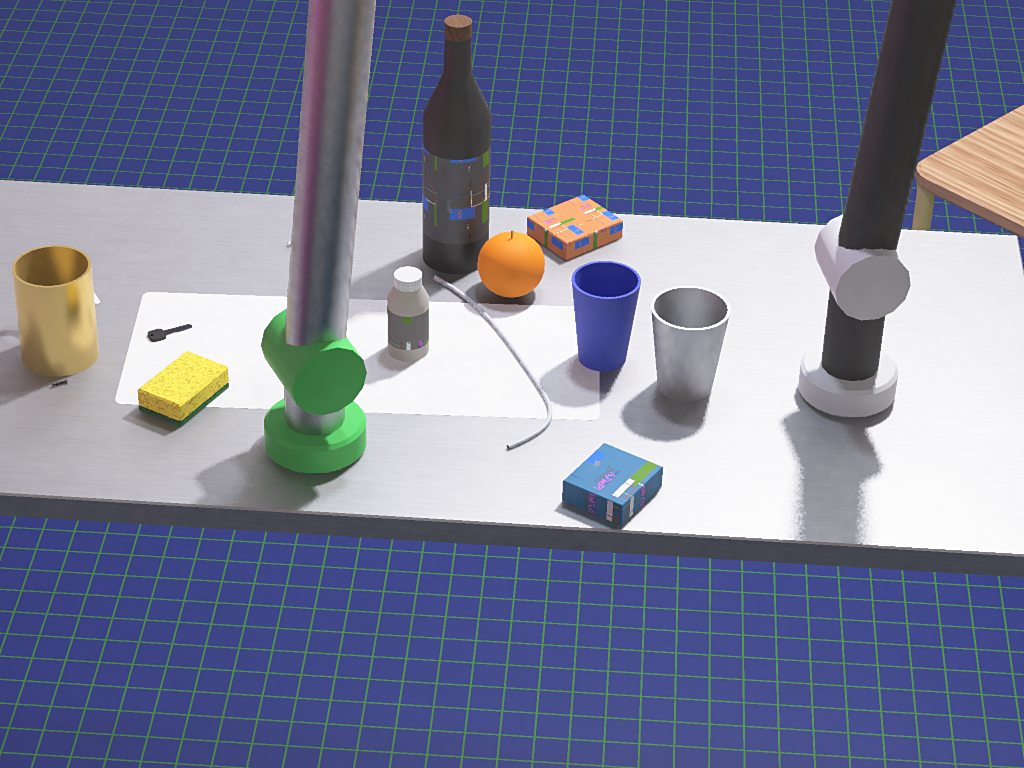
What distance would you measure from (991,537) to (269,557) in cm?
152.1

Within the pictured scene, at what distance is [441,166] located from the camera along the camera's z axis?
2775mm

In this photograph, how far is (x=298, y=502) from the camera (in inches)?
98.62

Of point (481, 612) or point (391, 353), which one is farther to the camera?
point (481, 612)

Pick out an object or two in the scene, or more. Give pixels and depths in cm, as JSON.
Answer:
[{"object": "mug", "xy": [55, 310], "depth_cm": 262.3}]

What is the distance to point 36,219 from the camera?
2.928 meters

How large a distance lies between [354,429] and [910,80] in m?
0.654

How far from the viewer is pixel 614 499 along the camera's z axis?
2478mm

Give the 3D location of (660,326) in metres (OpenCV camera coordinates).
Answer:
(0.155, -0.060, 2.610)

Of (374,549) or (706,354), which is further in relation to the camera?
(374,549)

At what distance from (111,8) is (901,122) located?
3.028m

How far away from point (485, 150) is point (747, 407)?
1.367 ft

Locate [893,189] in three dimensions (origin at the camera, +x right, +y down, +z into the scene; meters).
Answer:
(0.381, -0.194, 2.505)

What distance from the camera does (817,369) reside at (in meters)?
2.654

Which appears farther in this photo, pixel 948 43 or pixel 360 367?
pixel 948 43

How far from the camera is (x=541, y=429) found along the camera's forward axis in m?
2.607

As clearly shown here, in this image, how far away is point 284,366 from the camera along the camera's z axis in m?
2.487

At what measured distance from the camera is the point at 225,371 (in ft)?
8.674
